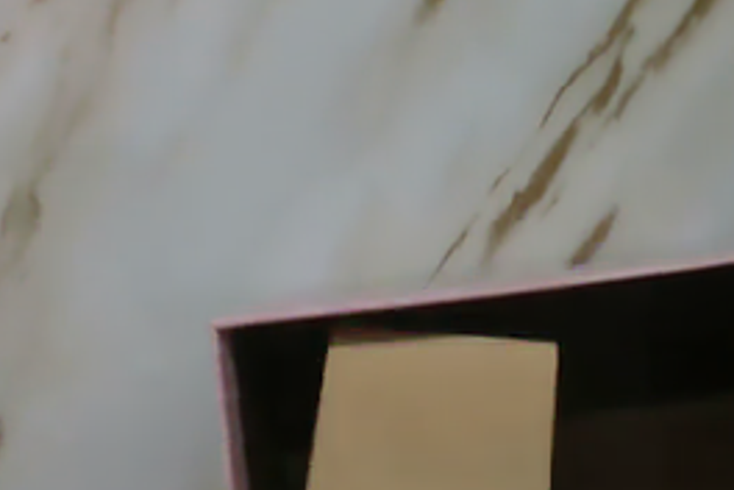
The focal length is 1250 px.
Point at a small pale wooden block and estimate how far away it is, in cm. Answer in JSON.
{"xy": [432, 441], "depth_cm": 31.5}
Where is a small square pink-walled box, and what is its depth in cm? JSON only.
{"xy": [679, 413], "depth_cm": 38.3}
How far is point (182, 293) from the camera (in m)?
0.380
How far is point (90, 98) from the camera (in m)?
0.381
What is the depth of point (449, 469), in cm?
31.3
